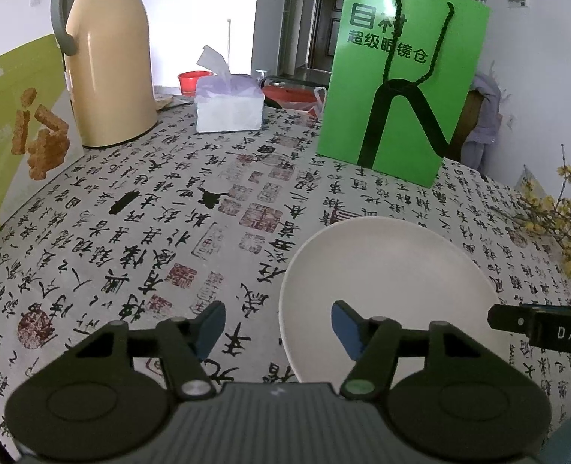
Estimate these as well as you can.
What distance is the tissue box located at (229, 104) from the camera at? 37.4 cm
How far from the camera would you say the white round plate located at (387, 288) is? 23.3 cm
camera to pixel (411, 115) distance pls 30.9 cm
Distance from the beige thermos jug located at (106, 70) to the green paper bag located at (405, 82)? 39.7 cm
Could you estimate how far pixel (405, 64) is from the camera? 27.0 cm
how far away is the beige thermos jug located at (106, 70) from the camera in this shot 28.2 cm
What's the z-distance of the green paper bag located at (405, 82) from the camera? 28.4 cm
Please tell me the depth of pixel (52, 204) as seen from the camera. 25.7 cm
